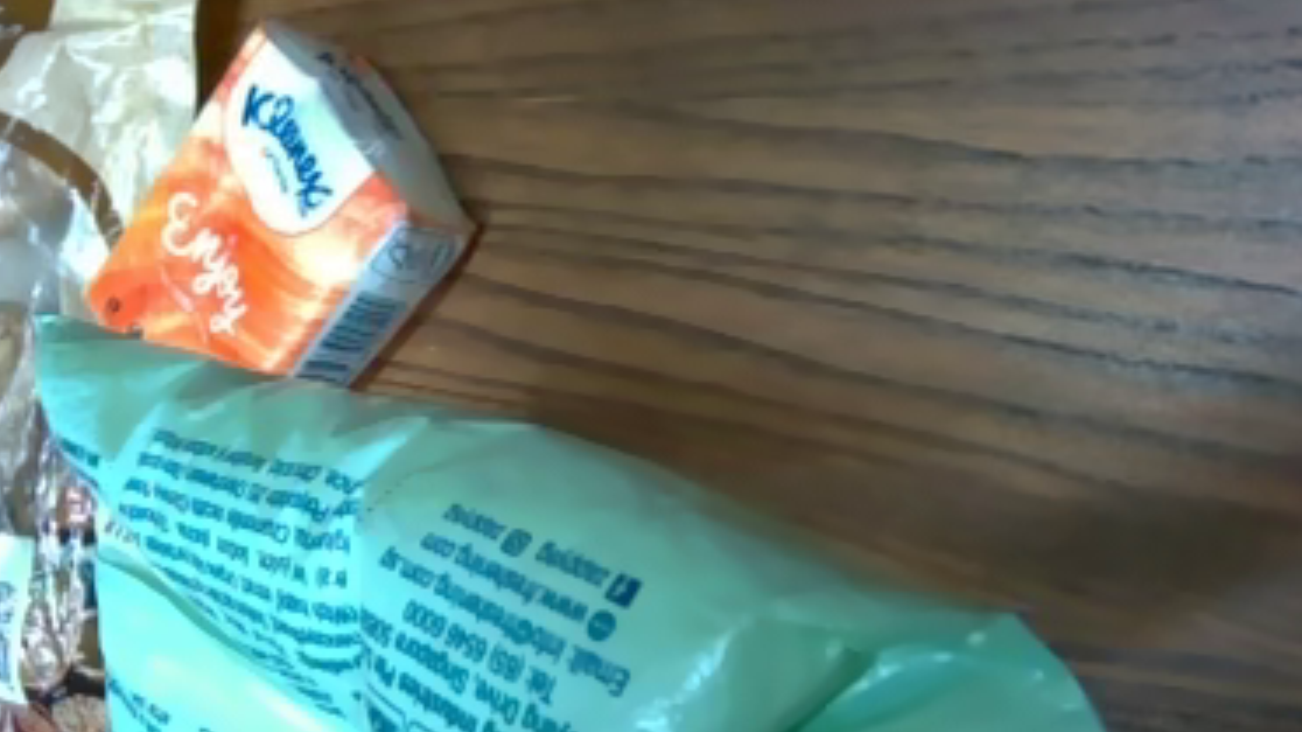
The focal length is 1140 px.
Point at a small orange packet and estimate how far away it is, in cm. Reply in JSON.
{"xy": [302, 229], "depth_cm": 20.6}
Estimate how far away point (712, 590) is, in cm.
7.0
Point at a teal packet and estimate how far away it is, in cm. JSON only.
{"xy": [673, 730], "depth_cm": 6.5}
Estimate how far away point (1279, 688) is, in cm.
14.7
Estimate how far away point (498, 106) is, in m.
0.212
